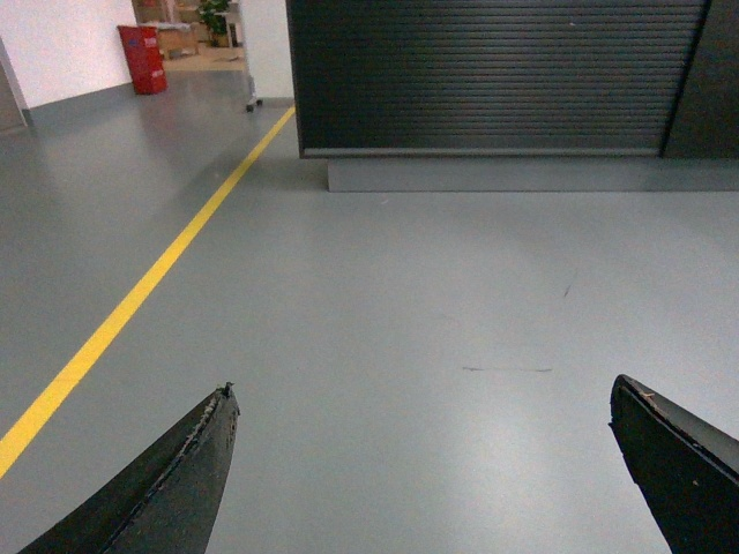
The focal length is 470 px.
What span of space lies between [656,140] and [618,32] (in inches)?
16.33

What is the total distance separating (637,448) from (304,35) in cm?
171.5

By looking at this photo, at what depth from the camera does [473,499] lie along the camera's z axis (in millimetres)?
722

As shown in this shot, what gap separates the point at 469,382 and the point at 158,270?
2.996ft

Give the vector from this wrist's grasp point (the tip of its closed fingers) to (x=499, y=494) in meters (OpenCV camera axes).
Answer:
(0.177, 0.309, 0.627)

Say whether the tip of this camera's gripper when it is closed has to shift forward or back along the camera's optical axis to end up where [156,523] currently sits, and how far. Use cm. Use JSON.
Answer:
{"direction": "back", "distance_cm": 3.0}

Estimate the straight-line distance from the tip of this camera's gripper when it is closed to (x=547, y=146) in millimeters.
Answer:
1799

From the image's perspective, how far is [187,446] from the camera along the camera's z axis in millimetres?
79

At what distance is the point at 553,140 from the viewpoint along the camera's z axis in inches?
66.83

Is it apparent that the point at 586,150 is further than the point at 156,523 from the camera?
Yes

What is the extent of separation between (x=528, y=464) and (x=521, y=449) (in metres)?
0.030

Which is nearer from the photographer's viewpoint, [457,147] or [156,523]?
[156,523]

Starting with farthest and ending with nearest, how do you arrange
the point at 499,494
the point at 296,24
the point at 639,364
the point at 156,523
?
the point at 296,24 → the point at 639,364 → the point at 499,494 → the point at 156,523

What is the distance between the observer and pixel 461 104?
1637 millimetres

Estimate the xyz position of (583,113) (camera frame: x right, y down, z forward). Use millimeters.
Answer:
(723, -615, 1651)

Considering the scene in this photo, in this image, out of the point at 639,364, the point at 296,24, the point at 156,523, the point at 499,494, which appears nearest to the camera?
the point at 156,523

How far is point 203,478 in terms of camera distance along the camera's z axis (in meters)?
0.083

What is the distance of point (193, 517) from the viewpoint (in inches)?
3.18

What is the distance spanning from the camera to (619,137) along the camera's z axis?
1691 millimetres

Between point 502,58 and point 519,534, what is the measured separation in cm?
146.1

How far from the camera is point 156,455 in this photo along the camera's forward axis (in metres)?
0.077

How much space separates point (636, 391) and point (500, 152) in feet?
5.749

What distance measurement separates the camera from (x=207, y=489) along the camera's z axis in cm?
8.5

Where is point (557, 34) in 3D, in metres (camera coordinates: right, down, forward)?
(0.582, -0.834, 1.527)

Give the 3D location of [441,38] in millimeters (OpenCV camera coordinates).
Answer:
(200, -822, 1536)

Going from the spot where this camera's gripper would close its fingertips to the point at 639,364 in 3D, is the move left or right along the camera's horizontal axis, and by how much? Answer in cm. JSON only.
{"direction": "right", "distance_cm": 53.4}

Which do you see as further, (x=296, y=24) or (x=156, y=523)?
(x=296, y=24)
